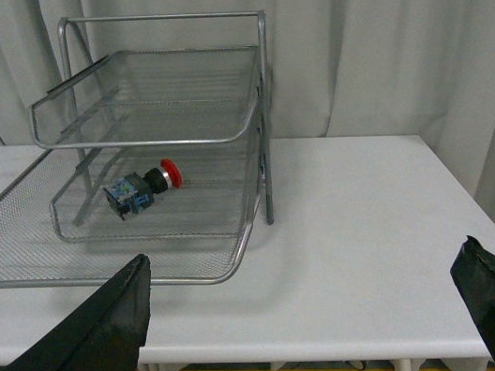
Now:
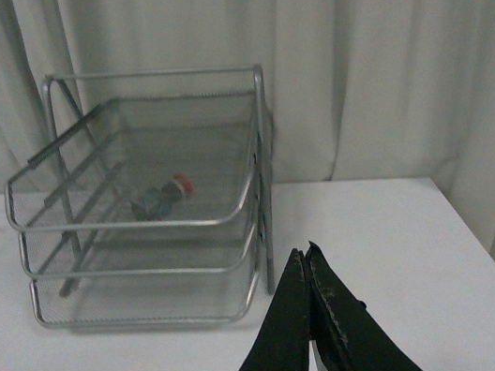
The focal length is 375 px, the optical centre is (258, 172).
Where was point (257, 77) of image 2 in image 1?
[260, 22]
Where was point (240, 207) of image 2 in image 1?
[245, 128]
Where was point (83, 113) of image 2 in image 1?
[93, 61]
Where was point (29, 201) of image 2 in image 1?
[48, 128]
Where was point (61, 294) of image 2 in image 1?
[74, 223]
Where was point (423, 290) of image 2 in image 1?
[409, 223]
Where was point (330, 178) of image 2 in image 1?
[325, 134]
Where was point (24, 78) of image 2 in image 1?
[36, 28]
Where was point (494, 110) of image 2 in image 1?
[479, 65]
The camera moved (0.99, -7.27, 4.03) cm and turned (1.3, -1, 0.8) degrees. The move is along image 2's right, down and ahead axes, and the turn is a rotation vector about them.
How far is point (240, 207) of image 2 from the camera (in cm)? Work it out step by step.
Match in image 1: (245, 128)
Lens distortion: small
Without the rotation = (245, 128) rotated by (-1.3, 1, -0.8) degrees = (251, 137)
Disparity in y = 137 - 207 = -70 px
Pixels from centre = 137 - 172 = -35 px
Depth = (focal length * move down - pixels from centre * move ahead) / disparity = (375 * (-7.27) - (-35) * 4.03) / (-70) = (-2726.25 - (-141.05)) / (-70) = -2585.2 / (-70) = 36.9 cm
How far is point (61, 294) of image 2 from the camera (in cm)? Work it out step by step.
Match in image 1: (74, 223)
Lens distortion: small
Without the rotation = (74, 223) rotated by (-1.3, 1, -0.8) degrees = (82, 234)
Disparity in y = 234 - 294 = -60 px
Pixels from centre = 234 - 172 = 62 px
Depth = (focal length * move down - pixels from centre * move ahead) / disparity = (375 * (-7.27) - 62 * 4.03) / (-60) = (-2726.25 - 249.86) / (-60) = -2976.11 / (-60) = 49.6 cm
